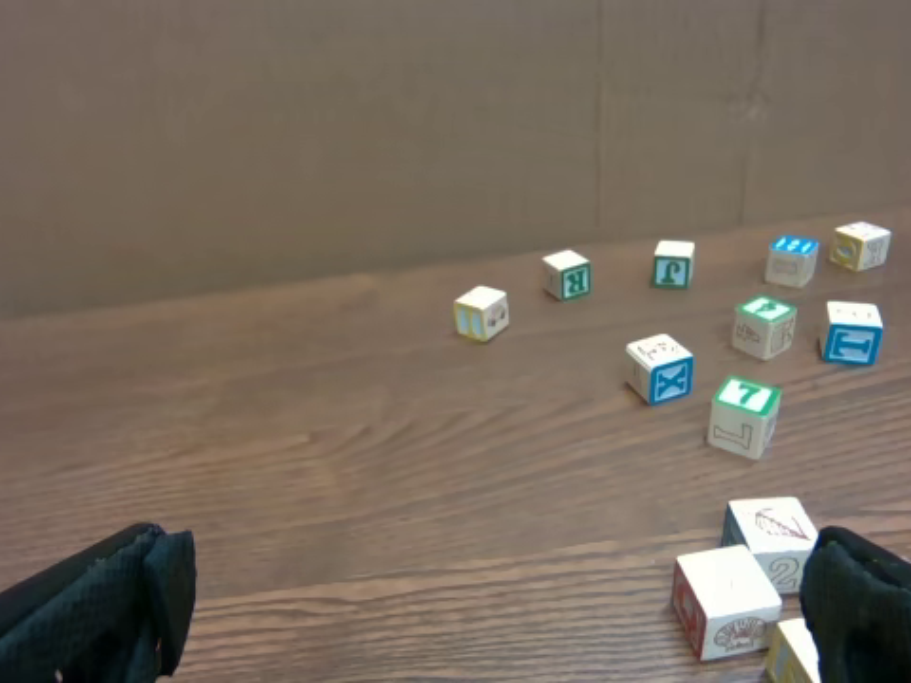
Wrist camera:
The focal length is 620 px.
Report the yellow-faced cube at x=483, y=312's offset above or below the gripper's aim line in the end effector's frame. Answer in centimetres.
down: 11.0 cm
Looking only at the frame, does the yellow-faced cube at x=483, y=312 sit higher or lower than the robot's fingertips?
higher
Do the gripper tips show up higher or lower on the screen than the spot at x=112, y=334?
lower
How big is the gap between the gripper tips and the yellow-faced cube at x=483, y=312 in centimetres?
37.1 cm
